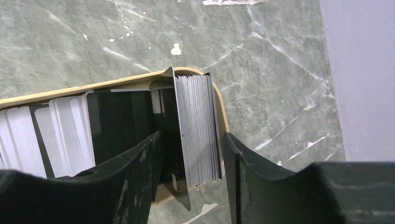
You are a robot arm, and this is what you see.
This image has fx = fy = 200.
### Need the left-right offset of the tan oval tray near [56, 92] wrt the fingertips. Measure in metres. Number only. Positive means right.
-0.091

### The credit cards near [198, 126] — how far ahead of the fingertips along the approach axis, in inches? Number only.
0.4

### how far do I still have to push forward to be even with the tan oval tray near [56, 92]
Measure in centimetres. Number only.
1.3

